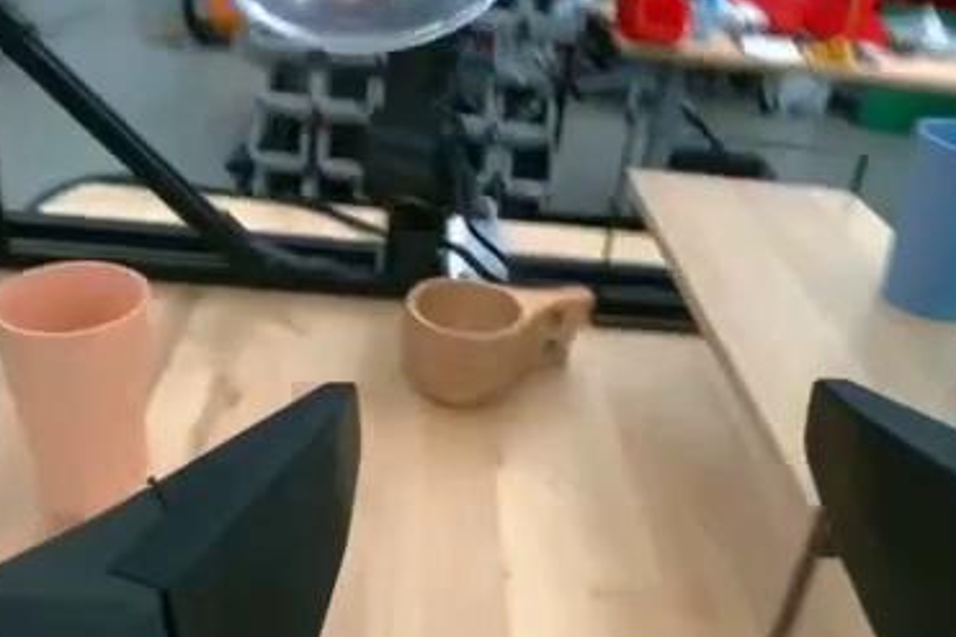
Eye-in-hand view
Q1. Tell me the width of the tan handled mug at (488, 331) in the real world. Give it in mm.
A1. 84 mm

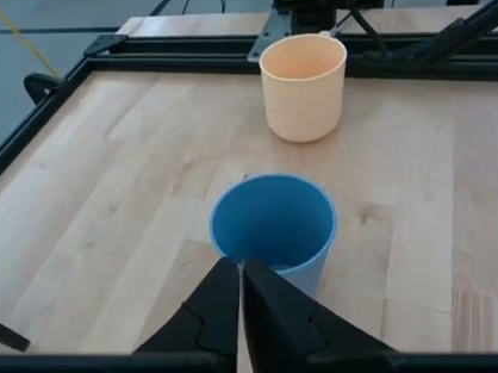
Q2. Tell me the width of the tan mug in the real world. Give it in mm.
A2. 78 mm

